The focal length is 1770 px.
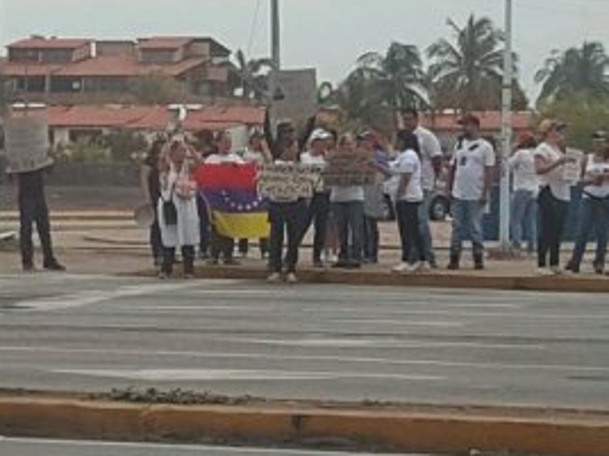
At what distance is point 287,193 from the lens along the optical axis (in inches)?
781

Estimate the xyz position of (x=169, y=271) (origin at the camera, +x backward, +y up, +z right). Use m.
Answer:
(-21.22, -0.52, -1.62)

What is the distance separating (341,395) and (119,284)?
9.91 metres

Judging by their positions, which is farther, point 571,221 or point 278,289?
point 571,221

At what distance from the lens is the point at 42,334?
46.9 feet

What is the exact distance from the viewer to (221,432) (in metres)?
9.28

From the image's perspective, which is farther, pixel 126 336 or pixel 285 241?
pixel 285 241

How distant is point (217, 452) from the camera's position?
9.03 meters

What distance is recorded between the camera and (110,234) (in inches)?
1306

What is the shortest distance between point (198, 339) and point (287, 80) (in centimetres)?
1175

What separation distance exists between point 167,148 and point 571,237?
10112 millimetres

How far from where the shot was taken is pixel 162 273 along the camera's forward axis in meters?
21.3

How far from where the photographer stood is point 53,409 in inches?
371

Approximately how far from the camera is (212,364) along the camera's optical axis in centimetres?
1230

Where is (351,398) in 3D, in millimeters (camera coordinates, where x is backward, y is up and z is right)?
(-10540, -1011, 276)

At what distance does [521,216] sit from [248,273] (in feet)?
16.0

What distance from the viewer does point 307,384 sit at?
11.2 metres

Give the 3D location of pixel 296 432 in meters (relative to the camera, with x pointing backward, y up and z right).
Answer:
(-9.20, -1.06, -0.04)

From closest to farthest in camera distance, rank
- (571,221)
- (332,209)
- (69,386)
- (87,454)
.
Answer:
(87,454) → (69,386) → (332,209) → (571,221)

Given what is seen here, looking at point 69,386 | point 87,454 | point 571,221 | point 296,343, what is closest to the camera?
point 87,454

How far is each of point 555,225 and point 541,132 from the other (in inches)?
68.4

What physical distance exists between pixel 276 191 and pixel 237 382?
8.69 metres

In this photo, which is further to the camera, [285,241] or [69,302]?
[285,241]
